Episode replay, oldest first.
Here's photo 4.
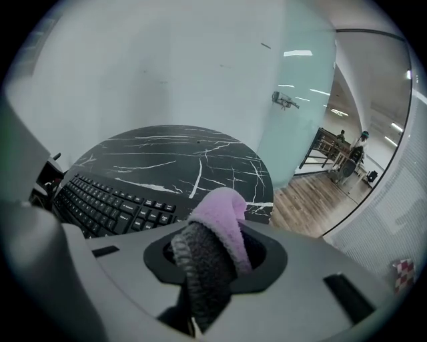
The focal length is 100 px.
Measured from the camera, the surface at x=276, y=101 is 20.1in away.
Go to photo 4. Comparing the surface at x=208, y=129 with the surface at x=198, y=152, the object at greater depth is the surface at x=208, y=129.
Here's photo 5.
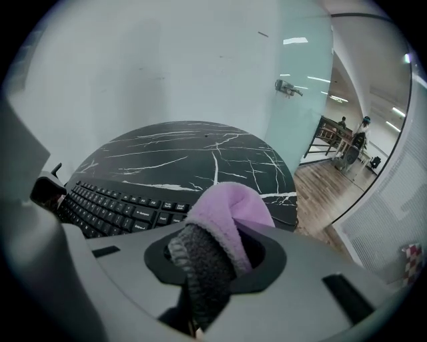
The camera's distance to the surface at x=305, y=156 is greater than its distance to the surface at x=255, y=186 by 53.6in.
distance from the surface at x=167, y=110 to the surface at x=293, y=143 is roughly 43.0in
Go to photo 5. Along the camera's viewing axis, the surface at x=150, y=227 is 4.2in out.
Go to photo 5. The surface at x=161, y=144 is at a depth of 13.0in.
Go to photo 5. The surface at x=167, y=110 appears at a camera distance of 21.3in.
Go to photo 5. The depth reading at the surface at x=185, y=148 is 12.3in.
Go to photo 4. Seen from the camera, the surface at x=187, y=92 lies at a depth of 20.9in.
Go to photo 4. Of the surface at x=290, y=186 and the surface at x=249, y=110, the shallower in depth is the surface at x=249, y=110.
